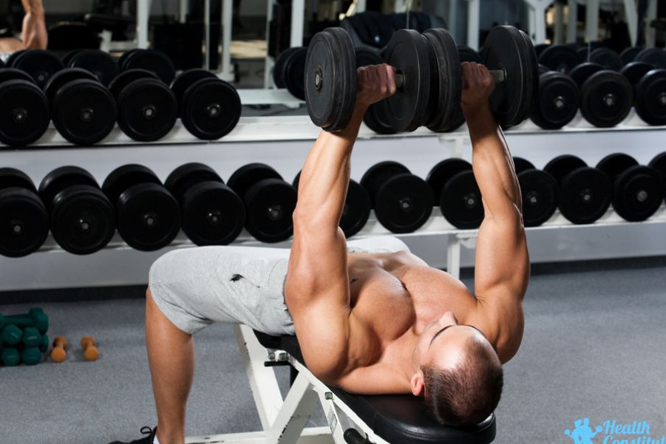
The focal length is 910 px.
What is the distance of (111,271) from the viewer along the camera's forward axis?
13.6 ft

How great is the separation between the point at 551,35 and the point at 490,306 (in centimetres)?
334

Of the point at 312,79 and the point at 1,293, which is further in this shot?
the point at 1,293

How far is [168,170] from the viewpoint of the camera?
13.8 ft

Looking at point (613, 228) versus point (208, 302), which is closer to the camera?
point (208, 302)

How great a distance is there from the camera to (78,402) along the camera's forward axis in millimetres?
3019

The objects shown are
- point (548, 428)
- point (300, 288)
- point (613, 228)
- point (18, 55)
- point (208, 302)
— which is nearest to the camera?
point (300, 288)

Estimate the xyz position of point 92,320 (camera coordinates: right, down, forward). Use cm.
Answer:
(-100, 41, 380)

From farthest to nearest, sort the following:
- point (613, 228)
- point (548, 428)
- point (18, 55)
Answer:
point (613, 228) > point (18, 55) > point (548, 428)

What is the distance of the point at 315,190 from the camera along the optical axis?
194 cm

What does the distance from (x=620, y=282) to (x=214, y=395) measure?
7.74ft

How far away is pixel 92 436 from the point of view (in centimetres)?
278

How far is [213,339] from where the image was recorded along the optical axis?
12.0 ft

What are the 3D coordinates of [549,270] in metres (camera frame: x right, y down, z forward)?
(1.12, 0.25, 4.71)

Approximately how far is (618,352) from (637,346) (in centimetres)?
12

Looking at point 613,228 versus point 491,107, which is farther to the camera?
point 613,228

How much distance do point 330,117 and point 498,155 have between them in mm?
491

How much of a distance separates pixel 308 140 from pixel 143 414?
184 cm

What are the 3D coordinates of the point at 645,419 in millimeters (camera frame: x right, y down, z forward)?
(1019, 643, 2965)

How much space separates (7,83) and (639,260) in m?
3.36

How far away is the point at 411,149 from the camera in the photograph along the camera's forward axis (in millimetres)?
4536

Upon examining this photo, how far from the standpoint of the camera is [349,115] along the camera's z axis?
1.86 m

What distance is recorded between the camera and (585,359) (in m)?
3.51
